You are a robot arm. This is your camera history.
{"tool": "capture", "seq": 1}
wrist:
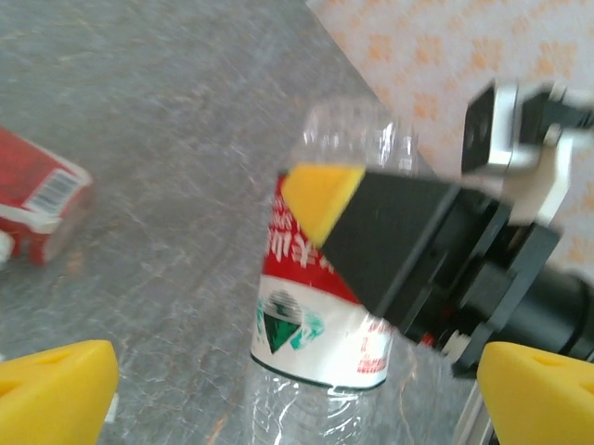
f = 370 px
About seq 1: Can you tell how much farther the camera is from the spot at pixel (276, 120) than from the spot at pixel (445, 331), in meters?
0.33m

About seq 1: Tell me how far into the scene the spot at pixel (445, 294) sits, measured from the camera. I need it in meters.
0.14m

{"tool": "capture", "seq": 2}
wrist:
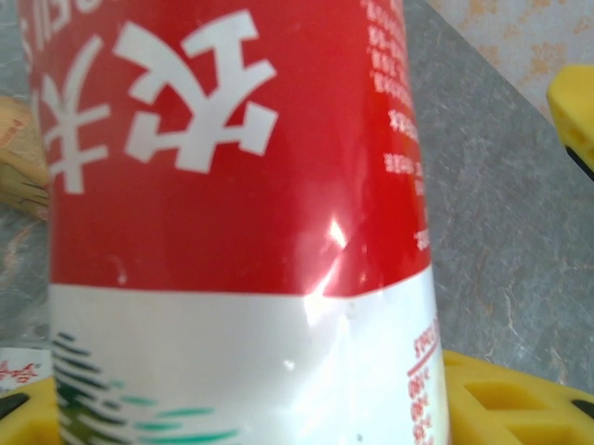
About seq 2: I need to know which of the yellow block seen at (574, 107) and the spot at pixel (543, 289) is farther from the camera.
The spot at pixel (543, 289)

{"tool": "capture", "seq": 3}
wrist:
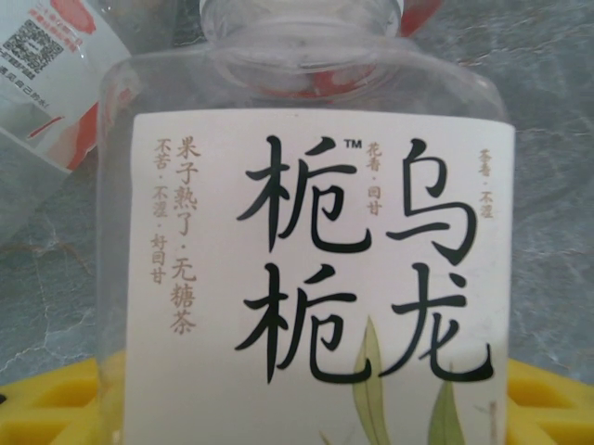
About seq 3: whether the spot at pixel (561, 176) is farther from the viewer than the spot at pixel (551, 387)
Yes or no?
Yes

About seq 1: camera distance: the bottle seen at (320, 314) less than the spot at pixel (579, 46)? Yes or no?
Yes

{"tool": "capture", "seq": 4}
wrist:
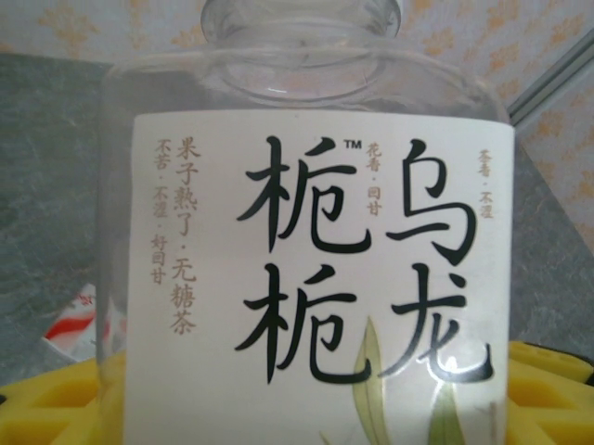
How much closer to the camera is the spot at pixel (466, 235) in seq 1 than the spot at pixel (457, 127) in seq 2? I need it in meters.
0.32m

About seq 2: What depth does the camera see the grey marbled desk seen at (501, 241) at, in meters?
0.39m

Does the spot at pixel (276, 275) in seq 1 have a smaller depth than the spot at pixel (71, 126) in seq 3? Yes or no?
No

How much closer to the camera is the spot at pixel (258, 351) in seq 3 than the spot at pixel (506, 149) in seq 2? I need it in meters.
0.42m

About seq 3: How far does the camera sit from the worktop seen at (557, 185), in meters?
0.20m

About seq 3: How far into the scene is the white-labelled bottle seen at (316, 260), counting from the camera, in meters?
0.06m

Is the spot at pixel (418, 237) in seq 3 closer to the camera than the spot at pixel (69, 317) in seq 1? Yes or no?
Yes

